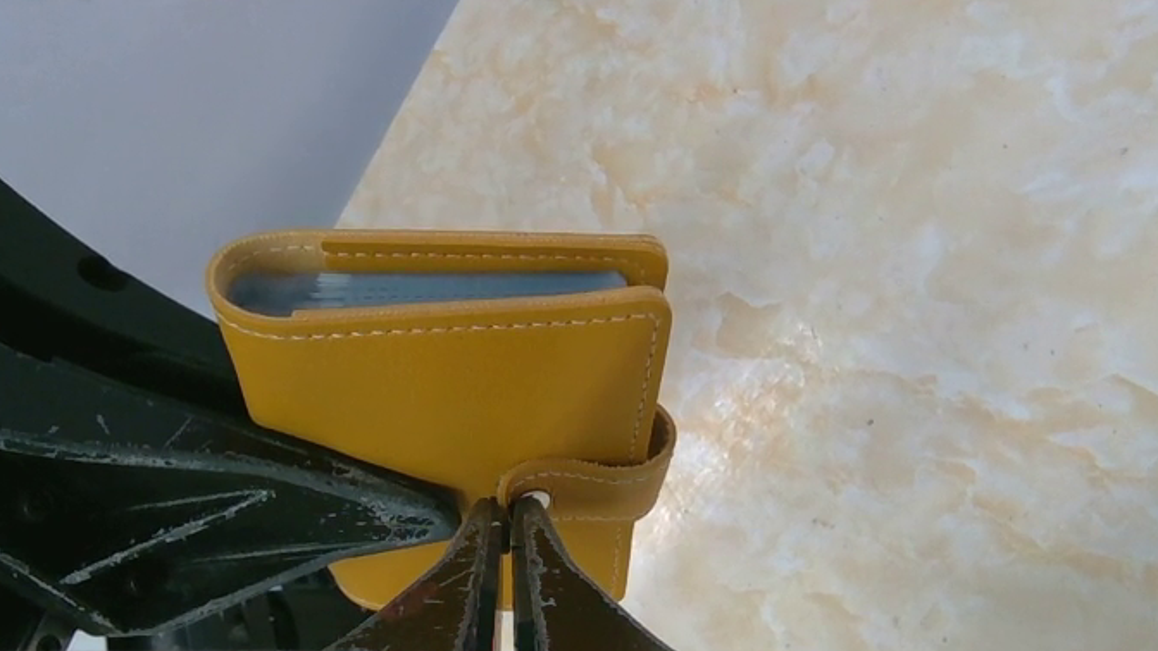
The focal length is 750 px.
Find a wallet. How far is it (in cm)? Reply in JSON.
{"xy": [450, 353], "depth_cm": 12.5}
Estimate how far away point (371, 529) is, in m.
0.15
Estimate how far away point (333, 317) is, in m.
0.12
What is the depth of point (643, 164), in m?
0.38
